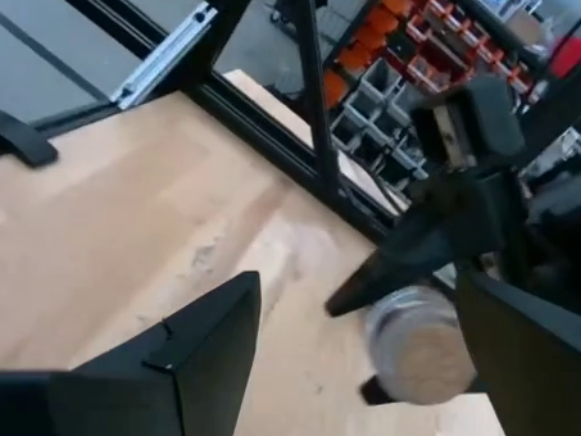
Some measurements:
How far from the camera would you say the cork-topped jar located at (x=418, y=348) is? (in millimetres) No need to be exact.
146 millimeters.
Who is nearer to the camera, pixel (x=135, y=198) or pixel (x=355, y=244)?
Pixel (x=135, y=198).
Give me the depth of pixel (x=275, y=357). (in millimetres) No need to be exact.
325 millimeters.
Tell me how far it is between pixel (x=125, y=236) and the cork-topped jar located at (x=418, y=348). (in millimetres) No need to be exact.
249 millimeters.
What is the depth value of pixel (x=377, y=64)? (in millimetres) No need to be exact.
2037 millimeters.
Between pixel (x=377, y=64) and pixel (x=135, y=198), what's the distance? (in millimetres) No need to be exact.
1927 millimeters.
